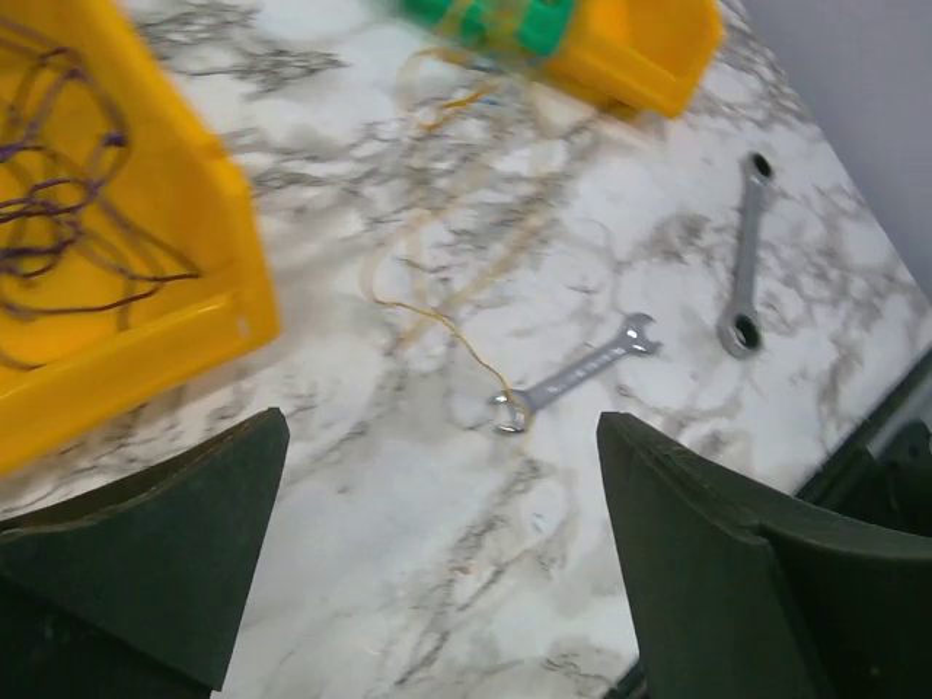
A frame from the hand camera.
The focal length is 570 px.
Query: How far does the hand have to reach forward to get level with the small wrench seen at (575,376)? Reply in plain English.
Result: About 0.128 m along the axis.
Query: How far is the larger wrench seen at (743,262) beyond where the jaws currently end, along the gripper axis? Reply in plain English.
Result: About 0.275 m.
Query: Left or right: where is the larger wrench seen at (743,262) relative to the jaws? Reply in plain English.
Result: Going by the photo, right.
Query: In image terms, is the small wrench seen at (575,376) left of the end effector? Answer yes or no.
Result: no
